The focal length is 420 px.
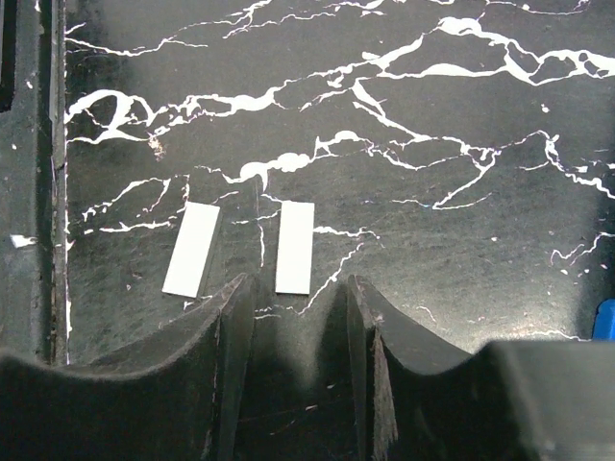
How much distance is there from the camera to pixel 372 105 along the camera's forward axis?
18.3 cm

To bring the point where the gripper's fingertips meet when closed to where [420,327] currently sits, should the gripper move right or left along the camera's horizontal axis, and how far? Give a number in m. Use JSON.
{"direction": "right", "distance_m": 0.029}

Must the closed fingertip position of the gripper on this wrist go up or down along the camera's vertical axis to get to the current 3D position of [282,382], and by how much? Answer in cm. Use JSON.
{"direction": "down", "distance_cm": 3.3}

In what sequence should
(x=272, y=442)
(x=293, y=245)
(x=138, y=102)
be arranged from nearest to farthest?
(x=272, y=442), (x=293, y=245), (x=138, y=102)

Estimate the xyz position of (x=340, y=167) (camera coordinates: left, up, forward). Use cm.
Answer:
(-1.4, 2.6, 17.2)

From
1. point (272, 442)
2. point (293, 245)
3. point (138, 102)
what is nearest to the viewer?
point (272, 442)

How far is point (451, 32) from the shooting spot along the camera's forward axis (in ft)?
0.649

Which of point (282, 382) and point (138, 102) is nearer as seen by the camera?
point (282, 382)

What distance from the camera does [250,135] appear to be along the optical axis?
177 mm

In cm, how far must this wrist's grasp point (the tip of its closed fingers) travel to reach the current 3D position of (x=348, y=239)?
2.7

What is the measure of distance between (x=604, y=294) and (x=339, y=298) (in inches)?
4.04

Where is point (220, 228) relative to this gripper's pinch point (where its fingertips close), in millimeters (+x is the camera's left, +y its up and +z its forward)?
(30, 20, 13)

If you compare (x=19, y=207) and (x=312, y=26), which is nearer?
(x=19, y=207)

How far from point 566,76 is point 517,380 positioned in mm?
208

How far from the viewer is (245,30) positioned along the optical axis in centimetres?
19.6

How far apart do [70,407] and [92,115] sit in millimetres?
163

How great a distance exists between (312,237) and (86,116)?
0.110 m

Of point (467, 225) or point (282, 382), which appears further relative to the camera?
point (467, 225)

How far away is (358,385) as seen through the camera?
11.5 centimetres

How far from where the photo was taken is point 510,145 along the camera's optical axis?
0.177 metres

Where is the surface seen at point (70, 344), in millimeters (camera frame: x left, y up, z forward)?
(83, -40, 147)

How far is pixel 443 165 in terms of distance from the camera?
0.173m

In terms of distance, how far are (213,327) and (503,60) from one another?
0.181 metres

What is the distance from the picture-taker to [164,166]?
17.1 centimetres

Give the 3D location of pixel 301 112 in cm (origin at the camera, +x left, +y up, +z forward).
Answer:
(0.3, 5.1, 18.1)

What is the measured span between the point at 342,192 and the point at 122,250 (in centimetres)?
8.7

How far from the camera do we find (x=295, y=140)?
176 millimetres
